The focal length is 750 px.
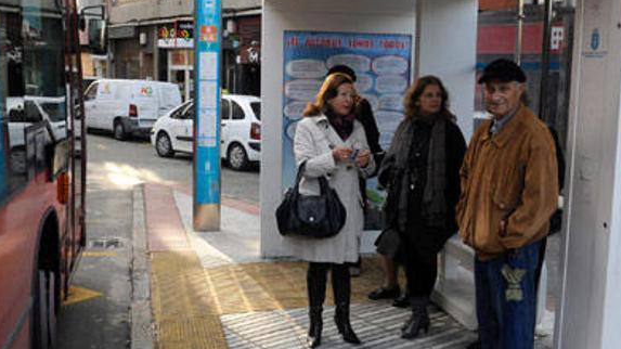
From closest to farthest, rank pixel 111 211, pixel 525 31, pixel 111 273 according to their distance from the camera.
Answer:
pixel 525 31, pixel 111 273, pixel 111 211

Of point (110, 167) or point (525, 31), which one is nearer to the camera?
point (525, 31)

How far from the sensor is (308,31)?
6990 millimetres

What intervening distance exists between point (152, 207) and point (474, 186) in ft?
25.2

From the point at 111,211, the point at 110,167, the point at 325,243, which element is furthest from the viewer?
the point at 110,167

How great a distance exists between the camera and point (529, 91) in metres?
6.21

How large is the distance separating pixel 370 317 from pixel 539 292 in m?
1.28

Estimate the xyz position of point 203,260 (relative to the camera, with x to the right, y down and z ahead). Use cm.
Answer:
(-106, 85, 740)

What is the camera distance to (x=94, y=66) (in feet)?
126

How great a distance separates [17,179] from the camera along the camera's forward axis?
11.9ft

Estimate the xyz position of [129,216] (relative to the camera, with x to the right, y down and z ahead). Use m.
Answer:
(-2.62, 0.60, 10.82)

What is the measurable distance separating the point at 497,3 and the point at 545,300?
1178 centimetres

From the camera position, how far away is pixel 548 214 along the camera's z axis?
350cm

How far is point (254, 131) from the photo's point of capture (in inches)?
598

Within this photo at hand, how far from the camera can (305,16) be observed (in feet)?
22.9

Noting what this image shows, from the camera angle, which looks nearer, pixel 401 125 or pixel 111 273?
pixel 401 125

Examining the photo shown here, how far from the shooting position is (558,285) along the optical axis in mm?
3847

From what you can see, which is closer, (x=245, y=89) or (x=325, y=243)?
(x=325, y=243)

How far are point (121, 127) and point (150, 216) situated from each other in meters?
12.2

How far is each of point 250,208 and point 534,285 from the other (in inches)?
289

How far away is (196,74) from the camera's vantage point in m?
8.54

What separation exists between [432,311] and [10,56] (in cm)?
361

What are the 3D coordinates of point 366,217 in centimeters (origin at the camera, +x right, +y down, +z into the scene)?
(54, 41, 720)
